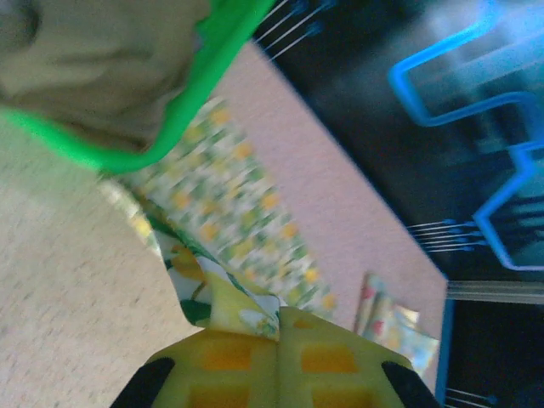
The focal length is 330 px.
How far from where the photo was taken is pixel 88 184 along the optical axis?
0.327m

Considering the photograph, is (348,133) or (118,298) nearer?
(118,298)

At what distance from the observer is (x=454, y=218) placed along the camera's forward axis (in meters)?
0.705

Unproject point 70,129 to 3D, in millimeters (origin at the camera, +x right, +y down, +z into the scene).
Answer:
(-147, -54, 238)

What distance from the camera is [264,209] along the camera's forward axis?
0.479 m

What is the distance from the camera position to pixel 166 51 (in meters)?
0.338

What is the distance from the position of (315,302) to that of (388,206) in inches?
12.33

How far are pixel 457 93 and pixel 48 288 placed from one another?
568 millimetres

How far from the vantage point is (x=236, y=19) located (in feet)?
1.266

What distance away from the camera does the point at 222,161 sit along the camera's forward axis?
44.2 cm

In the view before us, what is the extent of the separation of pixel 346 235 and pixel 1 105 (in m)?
0.516

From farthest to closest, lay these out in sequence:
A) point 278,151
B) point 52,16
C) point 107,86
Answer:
point 278,151 → point 107,86 → point 52,16

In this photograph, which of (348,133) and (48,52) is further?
(348,133)

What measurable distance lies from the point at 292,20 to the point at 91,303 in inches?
17.95

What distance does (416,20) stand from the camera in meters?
0.431

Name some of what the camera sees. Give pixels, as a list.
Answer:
- lemon-print cloth [223,285]

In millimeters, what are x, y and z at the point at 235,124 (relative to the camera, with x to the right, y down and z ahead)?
(-52, -111, 467)

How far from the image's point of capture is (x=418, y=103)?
0.525 m
